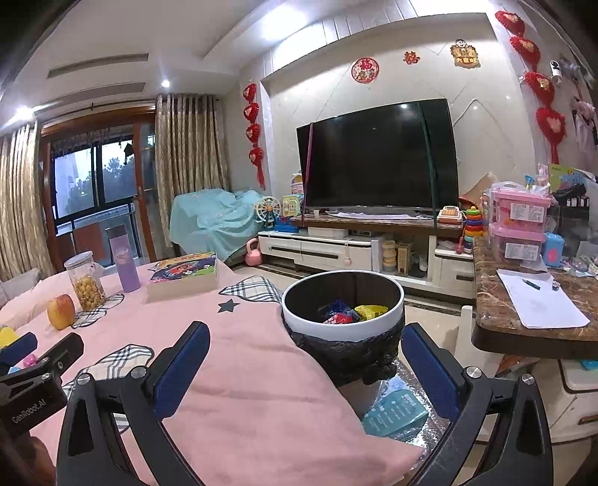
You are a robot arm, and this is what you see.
- How far does pixel (455, 292) lie from the point of view of this shot?
A. 40.2 in
B. 223.8 in
C. 126.3 in
D. 71.3 in
- A
- Quick check: how far is pixel (455, 292) from pixel (223, 372)?
A. 29.3 in
B. 46.9 in
- B
- What's the distance between pixel (487, 179) and pixel (204, 412)?
A. 16.9 in
B. 57.7 in
C. 31.2 in
D. 106.8 in
- B
- Who's farther from the camera here, pixel (204, 412) or pixel (487, 179)?
A. pixel (487, 179)
B. pixel (204, 412)
- A
- How far do you reckon pixel (289, 355) is from pixel (245, 372)?
A. 2.3 in
B. 5.0 in
- A
